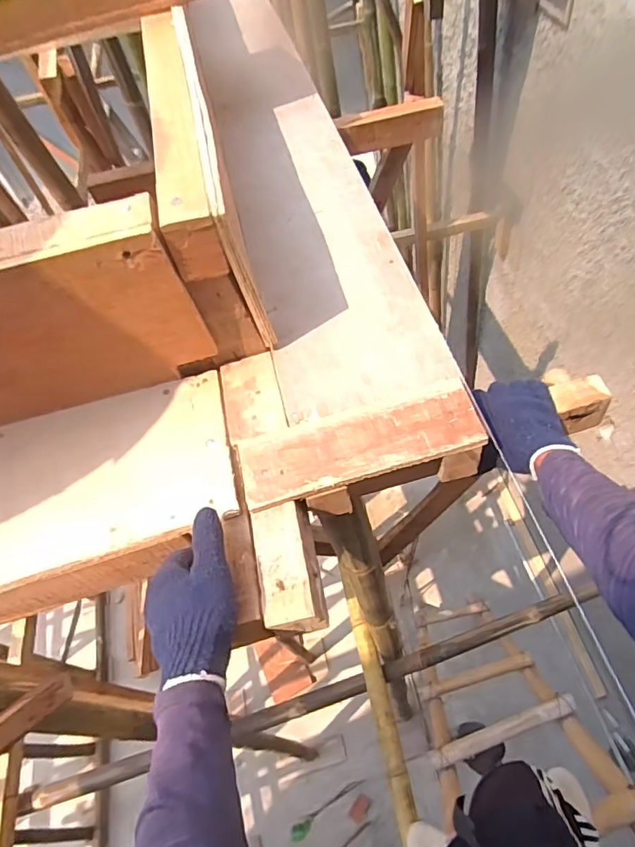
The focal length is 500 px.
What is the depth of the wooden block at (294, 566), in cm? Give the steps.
Opposite edges: (277, 505), (301, 633)
Actual size ~ 12.9 cm
Apparent size = sqrt((301 - 277)**2 + (633 - 505)**2) = 130 px
Depth = focal length * actual size / apparent size = 500 * 12.9 / 130 = 49.6 cm
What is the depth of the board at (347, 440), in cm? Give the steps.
Opposite edges: (241, 477), (480, 420)
Actual size ~ 26.4 cm
Apparent size = sqrt((480 - 241)**2 + (477 - 420)**2) = 246 px
Depth = focal length * actual size / apparent size = 500 * 26.4 / 246 = 53.7 cm
